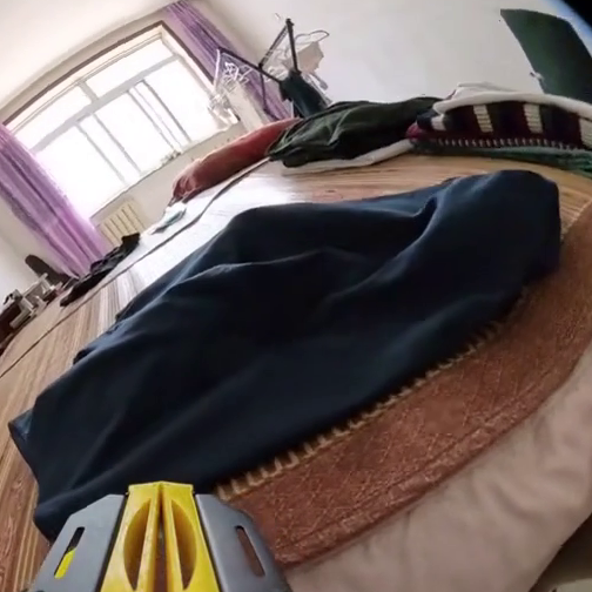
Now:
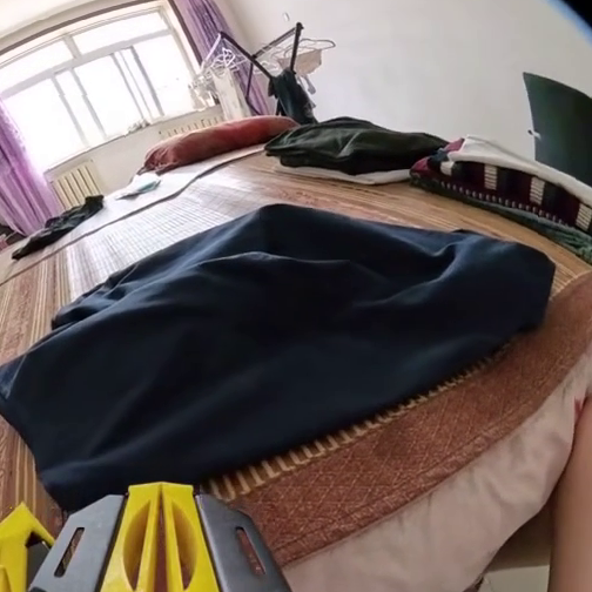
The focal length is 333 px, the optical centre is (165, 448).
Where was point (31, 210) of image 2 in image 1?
[84, 256]
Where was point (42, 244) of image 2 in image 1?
[85, 289]
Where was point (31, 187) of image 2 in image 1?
[80, 233]
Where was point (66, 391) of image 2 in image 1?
[64, 430]
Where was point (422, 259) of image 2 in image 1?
[401, 224]
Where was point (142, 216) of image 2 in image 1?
[166, 247]
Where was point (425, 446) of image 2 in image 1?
[403, 451]
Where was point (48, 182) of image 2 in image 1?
[96, 226]
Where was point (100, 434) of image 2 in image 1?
[83, 467]
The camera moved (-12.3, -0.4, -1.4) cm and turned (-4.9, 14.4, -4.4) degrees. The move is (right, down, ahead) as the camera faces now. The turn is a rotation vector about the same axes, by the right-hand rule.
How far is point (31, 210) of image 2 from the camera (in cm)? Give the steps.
Match in image 1: (84, 256)
Lens distortion: too large to triangulate
Depth: about 379.0 cm
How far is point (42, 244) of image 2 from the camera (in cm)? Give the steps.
Match in image 1: (85, 289)
Lens distortion: too large to triangulate
Depth: about 136.8 cm
